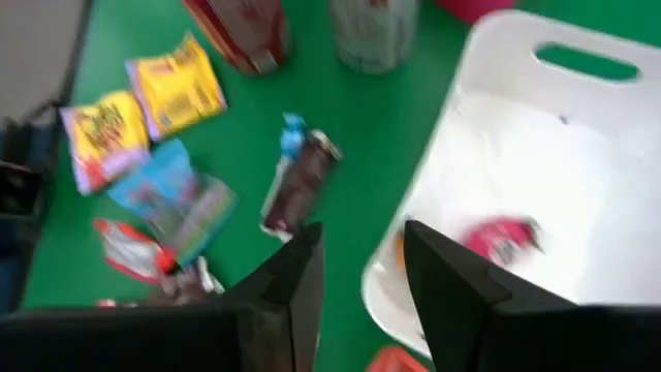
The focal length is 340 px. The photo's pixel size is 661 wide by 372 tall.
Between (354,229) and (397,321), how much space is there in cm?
9.1

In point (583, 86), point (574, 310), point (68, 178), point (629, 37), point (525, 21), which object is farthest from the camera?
point (68, 178)

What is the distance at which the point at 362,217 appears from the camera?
0.862ft

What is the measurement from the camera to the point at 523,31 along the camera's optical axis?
0.638 ft

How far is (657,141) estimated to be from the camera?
0.663 feet

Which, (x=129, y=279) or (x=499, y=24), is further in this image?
(x=129, y=279)

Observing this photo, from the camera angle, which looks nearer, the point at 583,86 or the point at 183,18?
the point at 583,86

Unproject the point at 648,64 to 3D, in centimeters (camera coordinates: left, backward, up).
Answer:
(-17.4, -18.0, 6.6)

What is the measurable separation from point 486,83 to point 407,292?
0.531 feet

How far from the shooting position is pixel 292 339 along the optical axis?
0.202ft

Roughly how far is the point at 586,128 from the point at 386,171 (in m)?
0.148

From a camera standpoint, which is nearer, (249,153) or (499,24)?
(499,24)

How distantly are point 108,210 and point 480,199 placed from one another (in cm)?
31.2

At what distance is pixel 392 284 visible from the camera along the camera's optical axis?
22.9 centimetres

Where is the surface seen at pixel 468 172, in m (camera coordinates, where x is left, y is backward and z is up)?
(-0.106, -0.252, 0.010)

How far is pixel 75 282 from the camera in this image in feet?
0.942

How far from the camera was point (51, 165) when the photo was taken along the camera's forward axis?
313 mm

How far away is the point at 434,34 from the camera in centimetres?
28.5

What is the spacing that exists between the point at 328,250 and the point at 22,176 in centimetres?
26.8

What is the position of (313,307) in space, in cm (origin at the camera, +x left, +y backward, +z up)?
(0.4, -8.2, -3.0)

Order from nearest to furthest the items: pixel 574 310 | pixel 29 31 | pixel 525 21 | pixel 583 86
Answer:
1. pixel 574 310
2. pixel 525 21
3. pixel 583 86
4. pixel 29 31

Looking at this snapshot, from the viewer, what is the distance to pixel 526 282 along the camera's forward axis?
6.6cm

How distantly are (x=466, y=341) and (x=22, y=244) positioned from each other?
38.5 cm
